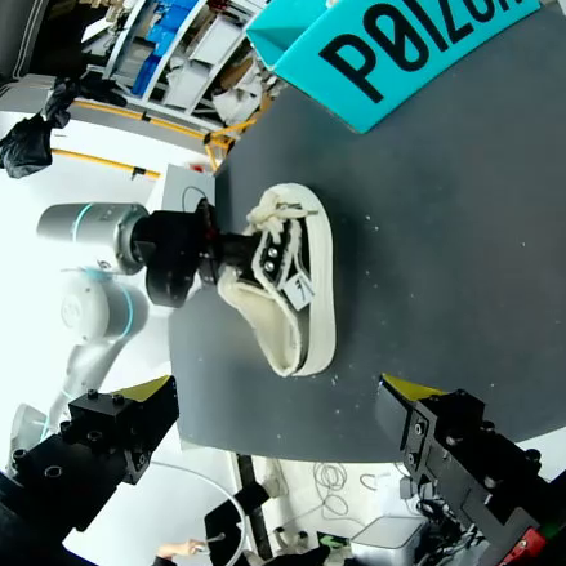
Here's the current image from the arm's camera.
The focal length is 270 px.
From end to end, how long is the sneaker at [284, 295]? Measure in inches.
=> 9.4
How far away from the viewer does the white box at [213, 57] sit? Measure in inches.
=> 58.1
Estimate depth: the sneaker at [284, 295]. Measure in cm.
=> 29.6
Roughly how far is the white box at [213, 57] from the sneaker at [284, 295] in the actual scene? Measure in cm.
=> 215.8
